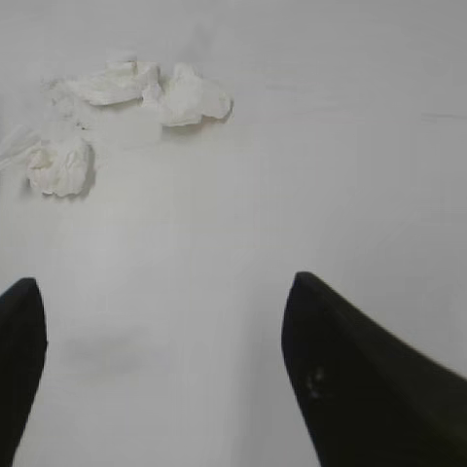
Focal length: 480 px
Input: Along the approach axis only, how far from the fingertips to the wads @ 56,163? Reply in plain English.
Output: To be level with the wads @ 56,163, the gripper must still advance 225 mm.
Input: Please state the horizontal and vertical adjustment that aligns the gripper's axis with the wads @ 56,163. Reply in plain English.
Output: The in-plane displacement from the gripper axis to the wads @ 56,163 amounts to 73 mm left and 33 mm down.
